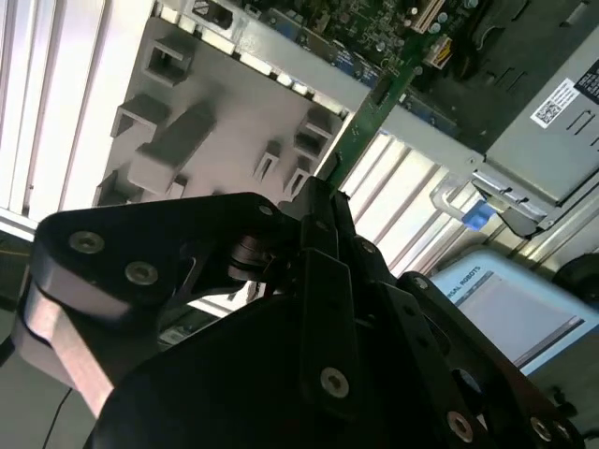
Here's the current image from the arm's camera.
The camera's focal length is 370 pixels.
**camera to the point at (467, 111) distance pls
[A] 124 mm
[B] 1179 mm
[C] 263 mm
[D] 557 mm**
C

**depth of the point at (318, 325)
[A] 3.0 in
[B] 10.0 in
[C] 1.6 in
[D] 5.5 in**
A

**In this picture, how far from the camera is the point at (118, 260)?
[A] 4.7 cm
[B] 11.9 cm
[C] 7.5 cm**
C

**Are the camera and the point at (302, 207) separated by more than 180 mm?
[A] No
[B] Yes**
A

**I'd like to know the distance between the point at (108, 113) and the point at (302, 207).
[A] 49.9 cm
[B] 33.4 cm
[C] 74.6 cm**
B

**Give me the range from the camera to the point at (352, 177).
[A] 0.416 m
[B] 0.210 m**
A

